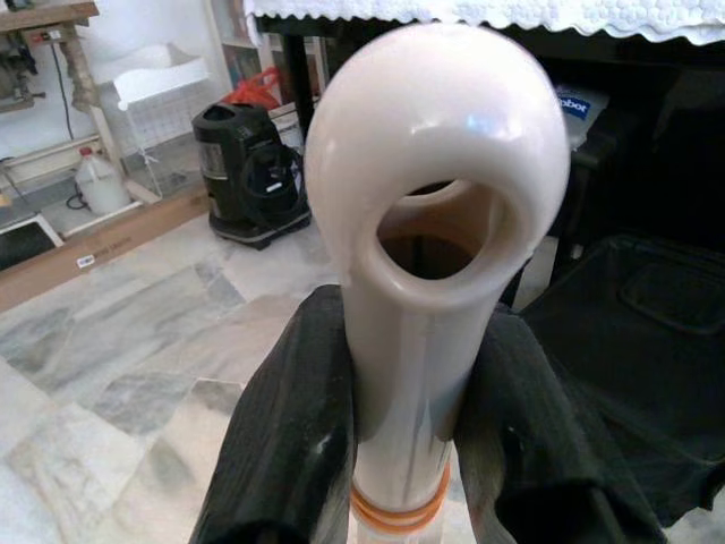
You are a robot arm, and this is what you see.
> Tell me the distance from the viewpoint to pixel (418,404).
Its depth is about 0.073 m.
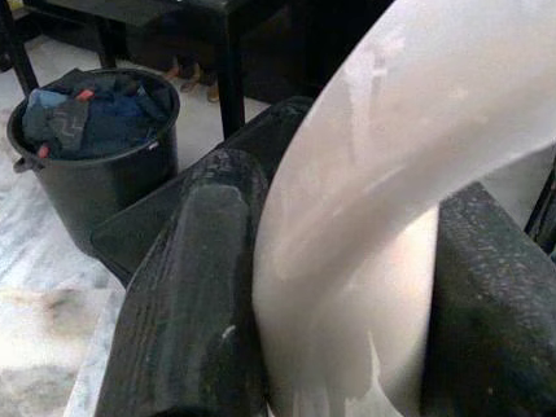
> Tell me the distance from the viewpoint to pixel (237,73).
Its depth is about 0.882 m.
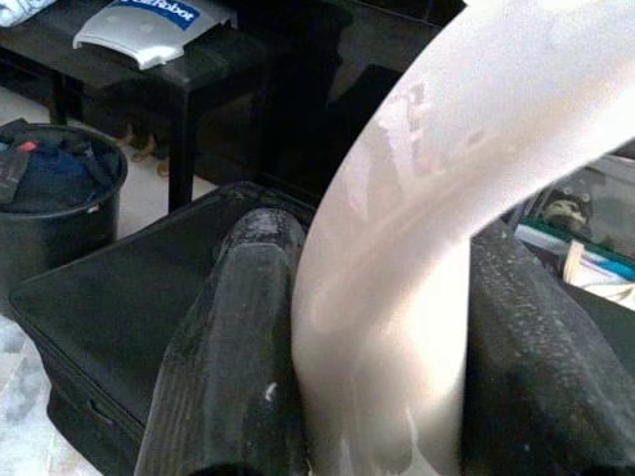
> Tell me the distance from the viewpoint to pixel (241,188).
Its depth is about 0.961 m.
